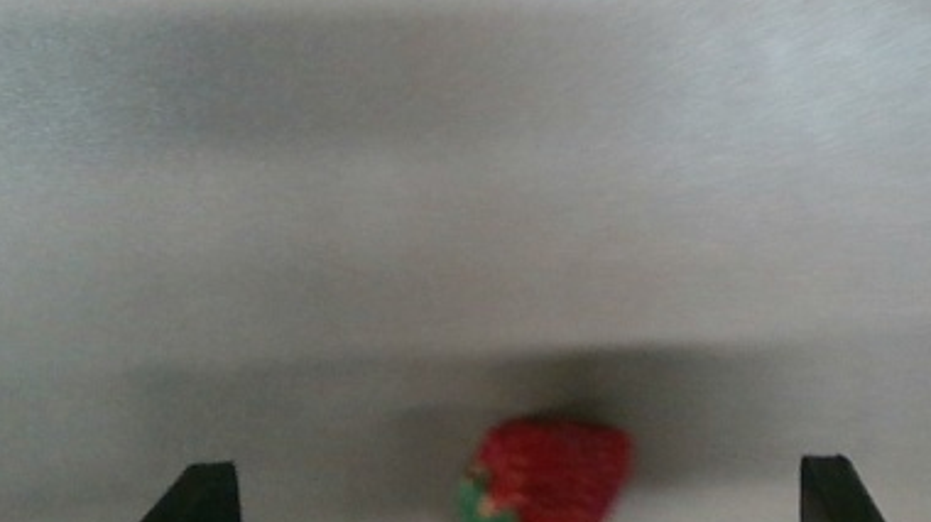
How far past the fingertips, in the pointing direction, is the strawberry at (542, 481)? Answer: About 2.1 cm
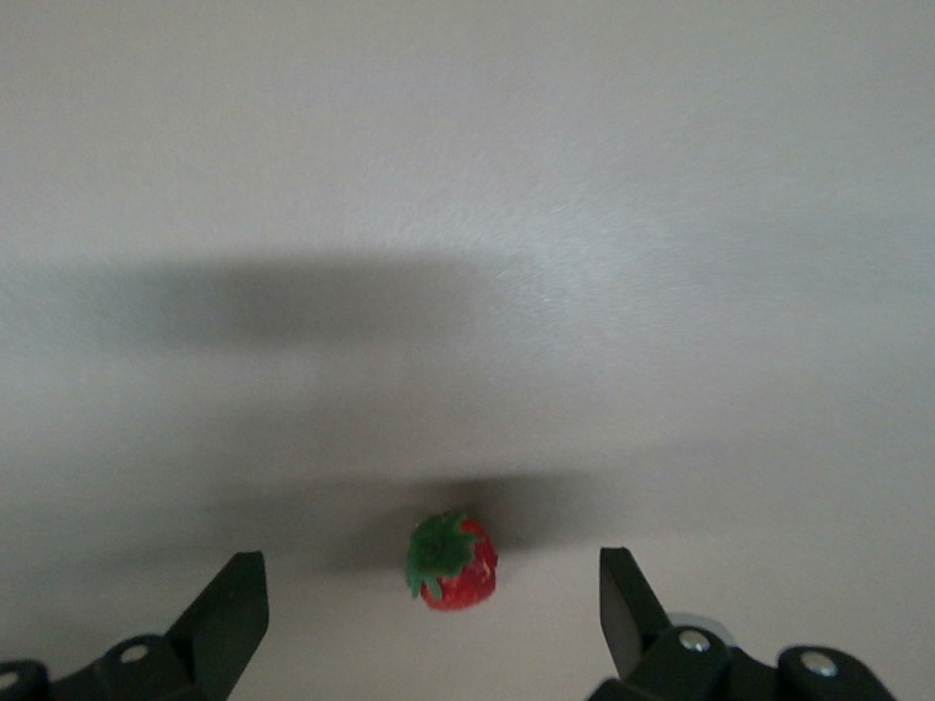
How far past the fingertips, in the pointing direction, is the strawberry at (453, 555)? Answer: About 2.5 cm
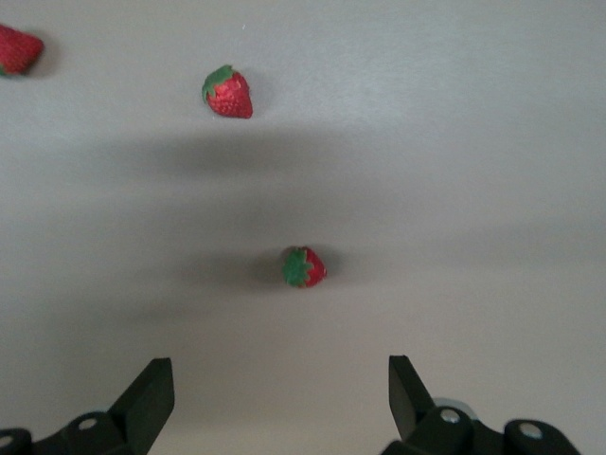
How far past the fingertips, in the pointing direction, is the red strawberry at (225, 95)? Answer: About 9.3 cm
